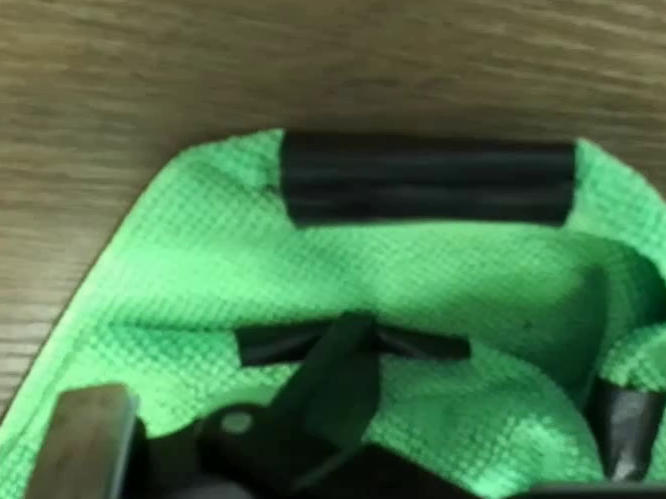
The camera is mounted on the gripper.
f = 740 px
Q1. I need to know if the surface at <246, 483> is closer than 5 centimetres to the camera.
A1. no

Q2. I need to know if the surface at <205, 478> is closer than 20 centimetres to the camera.
A2. yes

Q3. I need to know if the surface at <317, 252> is closer than 20 centimetres to the camera.
A3. yes

Q4. I need to know if the surface at <478, 307> is closer than 20 centimetres to the camera.
A4. yes

Q5. I need to know if the surface at <267, 13> is closer than 8.8 centimetres to the camera.
A5. no

Q6. I need to know if the surface at <39, 136> is closer than 30 centimetres to the camera.
A6. yes

Q7. Estimate the true distance between the surface at <246, 483> and the surface at <317, 252>. Answer in a sentence.
A7. As the crow flies, the surface at <246, 483> to the surface at <317, 252> is 5.0 centimetres.

Q8. What distance is the surface at <388, 349> from the camera at? Tell me briefly.
A8. The scene depth at the surface at <388, 349> is 14.7 centimetres.

